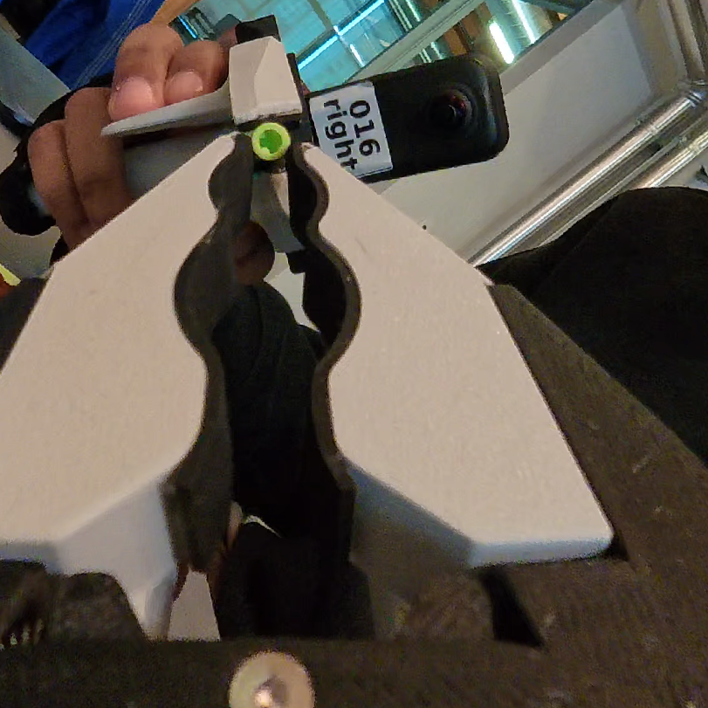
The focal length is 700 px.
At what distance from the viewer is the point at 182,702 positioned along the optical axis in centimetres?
5.5

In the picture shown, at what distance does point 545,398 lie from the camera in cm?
8.4

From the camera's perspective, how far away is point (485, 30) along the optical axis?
428.8 cm

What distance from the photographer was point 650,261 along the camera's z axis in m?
0.357

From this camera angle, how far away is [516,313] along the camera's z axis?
0.308 ft

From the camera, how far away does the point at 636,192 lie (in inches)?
15.53

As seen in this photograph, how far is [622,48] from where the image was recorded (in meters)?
3.199
